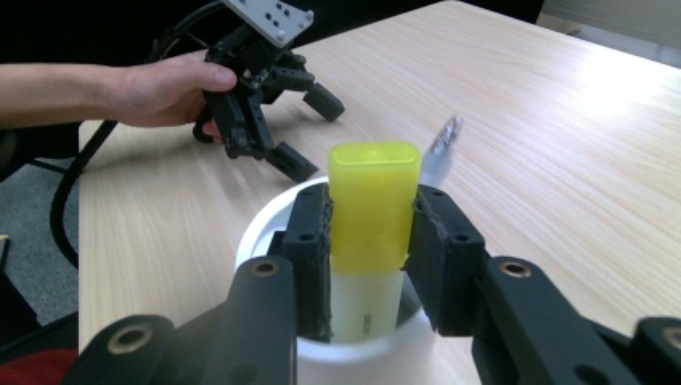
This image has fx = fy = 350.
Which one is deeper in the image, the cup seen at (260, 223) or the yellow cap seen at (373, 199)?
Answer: cup
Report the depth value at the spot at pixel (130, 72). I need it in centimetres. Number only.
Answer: 28.2
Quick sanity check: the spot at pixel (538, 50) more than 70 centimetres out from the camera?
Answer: No.
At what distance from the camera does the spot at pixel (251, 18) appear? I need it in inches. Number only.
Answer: 9.5
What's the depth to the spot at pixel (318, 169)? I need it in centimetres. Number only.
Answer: 29.8
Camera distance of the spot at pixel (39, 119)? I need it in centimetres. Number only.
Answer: 30.1
